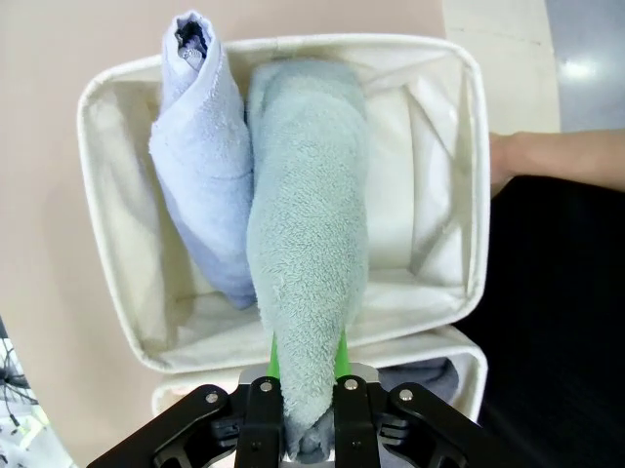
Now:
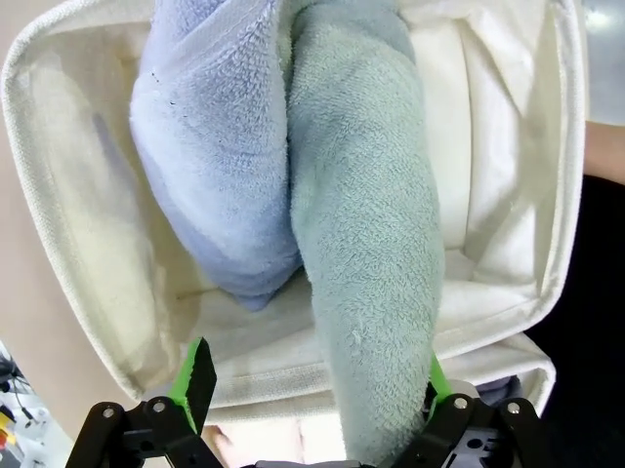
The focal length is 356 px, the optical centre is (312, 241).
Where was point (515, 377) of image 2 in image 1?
[447, 359]
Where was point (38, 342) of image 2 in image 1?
[43, 338]
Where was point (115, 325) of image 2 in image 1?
[134, 297]
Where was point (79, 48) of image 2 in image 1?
[127, 93]
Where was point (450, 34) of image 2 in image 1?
[398, 98]
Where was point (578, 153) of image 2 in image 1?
[485, 180]
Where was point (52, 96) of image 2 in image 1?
[109, 124]
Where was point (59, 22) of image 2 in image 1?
[124, 74]
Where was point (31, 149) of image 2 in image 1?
[94, 159]
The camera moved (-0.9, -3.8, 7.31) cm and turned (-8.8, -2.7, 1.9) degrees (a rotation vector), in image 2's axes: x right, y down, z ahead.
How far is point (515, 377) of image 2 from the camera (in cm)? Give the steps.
Match in image 1: (447, 359)
Lens distortion: too large to triangulate
Depth by eye ≈ 20.2 cm
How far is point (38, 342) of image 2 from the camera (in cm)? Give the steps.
Match in image 1: (43, 338)
Lens distortion: too large to triangulate
Depth by eye ≈ 31.6 cm
